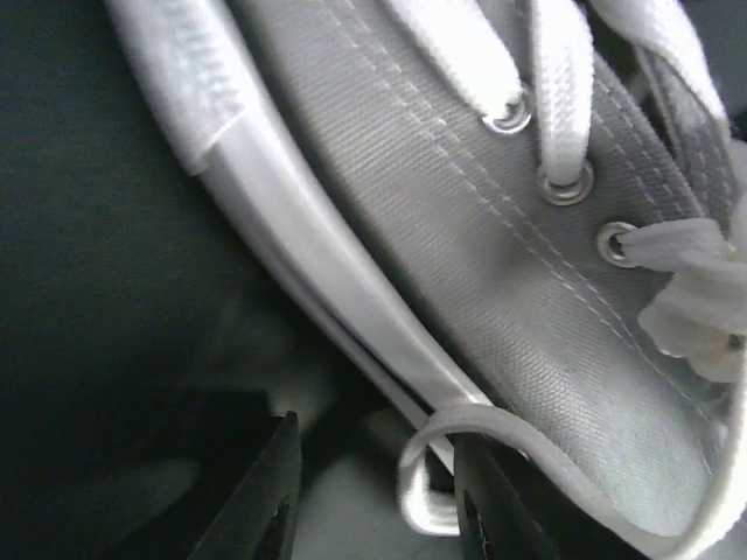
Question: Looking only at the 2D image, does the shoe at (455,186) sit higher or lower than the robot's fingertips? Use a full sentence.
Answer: The shoe at (455,186) is higher in the 2D image.

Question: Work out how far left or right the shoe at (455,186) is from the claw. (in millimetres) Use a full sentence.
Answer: The lateral move that lines the hand up with the shoe at (455,186) is 16 mm to the right.

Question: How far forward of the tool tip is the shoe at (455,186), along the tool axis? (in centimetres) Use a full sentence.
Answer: The forward distance from the fingertips along the tool axis to the shoe at (455,186) is 2.1 cm.

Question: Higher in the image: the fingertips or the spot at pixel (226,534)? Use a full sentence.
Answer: In the image, the fingertips appear higher than the spot at pixel (226,534).

